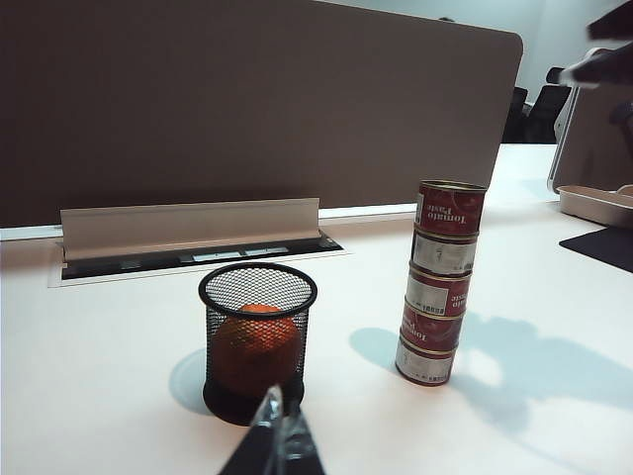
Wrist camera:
(1) Let me know the depth of the surface at (6, 434).
Solution: Roughly 313mm
(2) distance camera the surface at (480, 50)
Solution: Roughly 807mm
(3) Is it the case that the surface at (537, 95) is closer to the camera than the surface at (485, 328)? (yes/no)
Solution: No
(4) How far back from the lens is the surface at (177, 173)?
Solution: Roughly 664mm
(5) How far is the surface at (195, 282) from where the picture was taken?
Solution: Roughly 549mm
(6) Guess how far the surface at (92, 158) is from the lens.
Solution: Roughly 609mm
(7) The surface at (537, 95) from the surface at (6, 434), distance?
Solution: Roughly 4472mm
